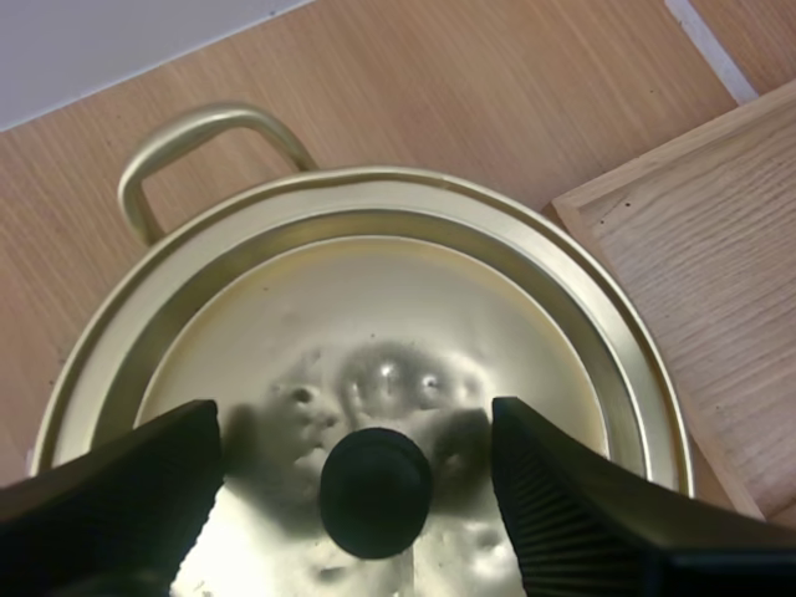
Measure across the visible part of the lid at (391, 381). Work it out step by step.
True span ≈ 16.3 cm
Edge pixels: (59, 381), (668, 381)
Span in the image = 668 - 59 = 609 px
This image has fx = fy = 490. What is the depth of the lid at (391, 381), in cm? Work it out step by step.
Distance = focal length * true span / span in the image = 490 * 16.3 / 609 = 13.1 cm
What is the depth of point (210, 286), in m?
0.132
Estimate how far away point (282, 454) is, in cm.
12.5
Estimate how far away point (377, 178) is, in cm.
13.8
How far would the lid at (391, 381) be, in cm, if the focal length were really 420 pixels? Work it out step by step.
Distance = focal length * true span / span in the image = 420 * 16.3 / 609 = 11.2 cm
